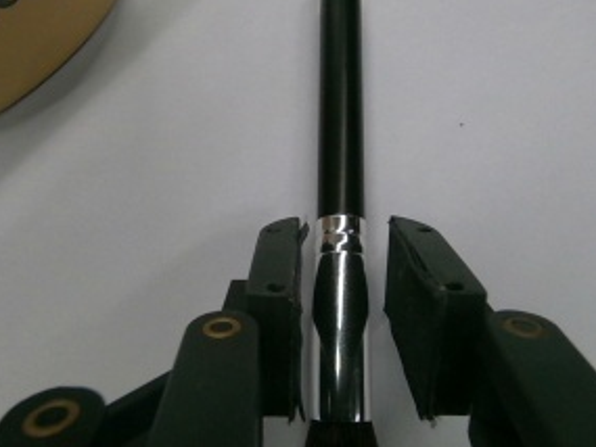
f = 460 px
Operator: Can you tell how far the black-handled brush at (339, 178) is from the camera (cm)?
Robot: 9.8 centimeters
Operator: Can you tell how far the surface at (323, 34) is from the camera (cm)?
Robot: 12.5 centimeters
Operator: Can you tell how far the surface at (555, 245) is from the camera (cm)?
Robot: 11.7 centimeters
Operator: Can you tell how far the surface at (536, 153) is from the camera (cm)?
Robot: 12.5 centimeters
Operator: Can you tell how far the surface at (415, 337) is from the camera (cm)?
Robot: 8.1 centimeters
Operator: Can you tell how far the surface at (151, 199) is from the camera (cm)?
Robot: 12.1 centimeters
